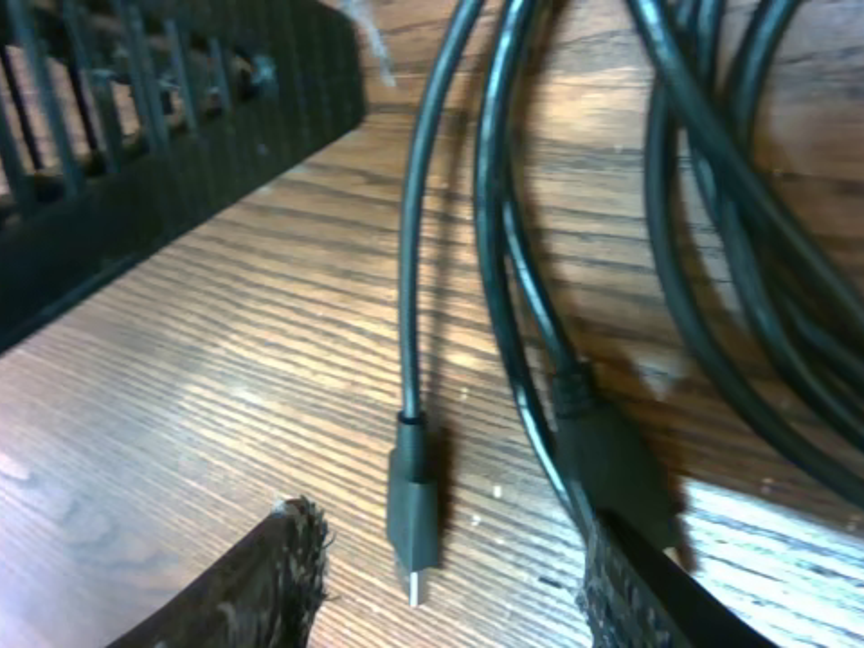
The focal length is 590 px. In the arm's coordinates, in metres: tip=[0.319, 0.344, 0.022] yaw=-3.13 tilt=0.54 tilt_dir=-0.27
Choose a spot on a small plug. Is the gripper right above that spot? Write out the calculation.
Small plug: pixel (413, 485)
Going straight down, the gripper lands at: (535, 455)
Gap right in the image ≈ -0.024 m
Gap up in the image ≈ -0.010 m
Image right, in the arm's axes = (cos(yaw), sin(yaw)) = (cos(-3.13), sin(-3.13)) = (-1.000, -0.012)
Image up, in the arm's axes = (-sin(yaw), cos(yaw)) = (0.012, -1.000)
Move = gap right × image right + gap up × image up = -0.024 × (-1.000, -0.012) + (-0.010) × (0.012, -1.000) = (0.024, 0.010) m
Target = tip + move = (0.319, 0.344) + (0.024, 0.010) = (0.343, 0.354) m
Length of the move = √(0.024² + 0.010²) = 0.026 m
Lined up (within 0.02 m)? 0.026 ≥ 0.02, so no
